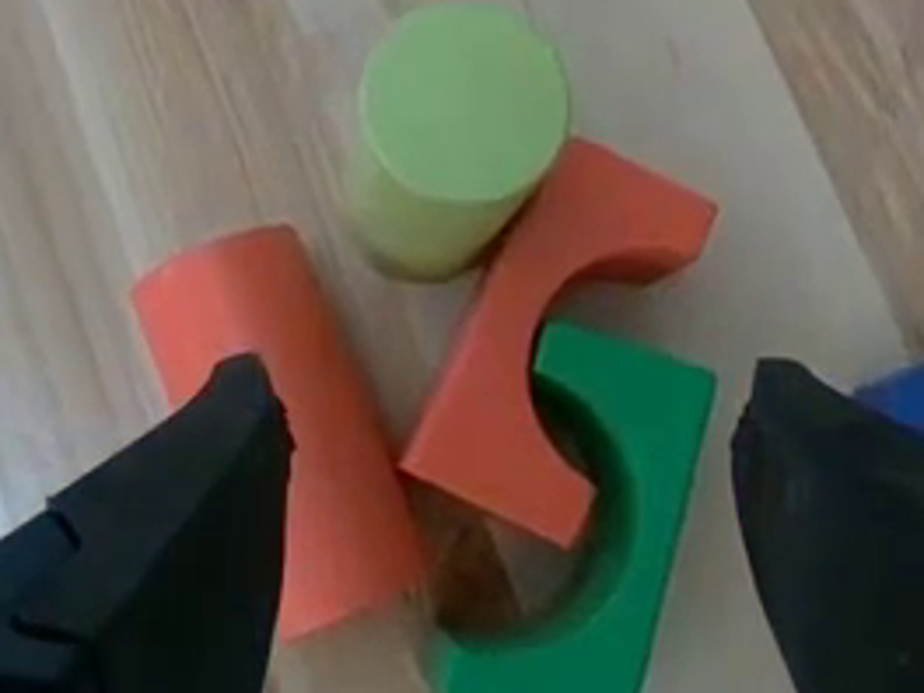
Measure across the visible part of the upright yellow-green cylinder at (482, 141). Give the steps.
True size: about 2.9 cm
Opposite edges: (355, 141), (565, 141)
Size in pixels = 565 - 355 = 210 px
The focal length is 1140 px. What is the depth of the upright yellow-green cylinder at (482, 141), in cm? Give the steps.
Depth = focal length * true size / size in pixels = 1140 * 2.9 / 210 = 15.7 cm
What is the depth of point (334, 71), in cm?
21.6
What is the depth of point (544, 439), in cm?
17.5
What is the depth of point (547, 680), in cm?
16.7
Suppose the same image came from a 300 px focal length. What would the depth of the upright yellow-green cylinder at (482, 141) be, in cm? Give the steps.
Depth = focal length * true size / size in pixels = 300 * 2.9 / 210 = 4.1 cm
